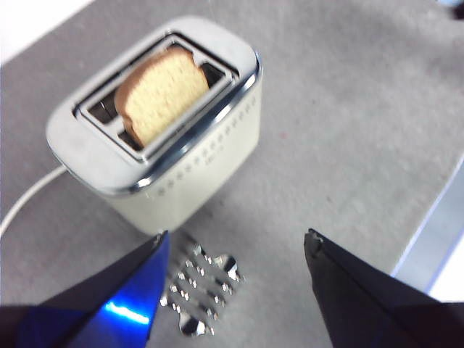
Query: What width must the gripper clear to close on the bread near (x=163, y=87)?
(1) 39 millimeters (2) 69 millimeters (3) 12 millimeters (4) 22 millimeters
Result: 2
